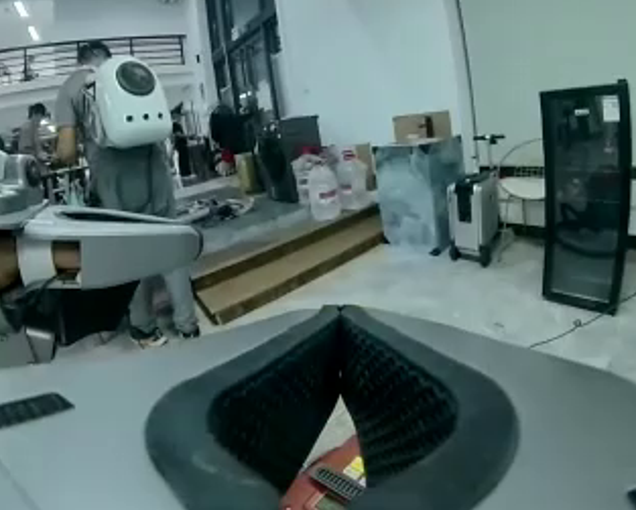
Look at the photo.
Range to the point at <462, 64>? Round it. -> It's 1.93 meters away.
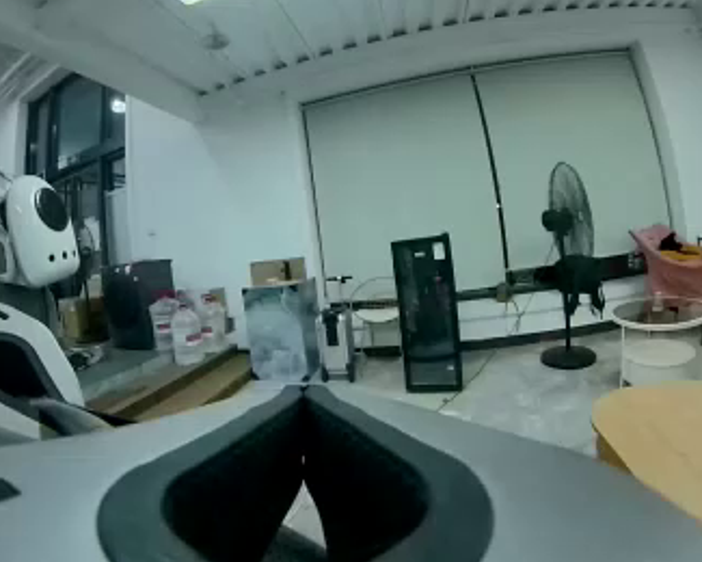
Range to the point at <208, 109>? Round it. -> It's 3.05 meters away.
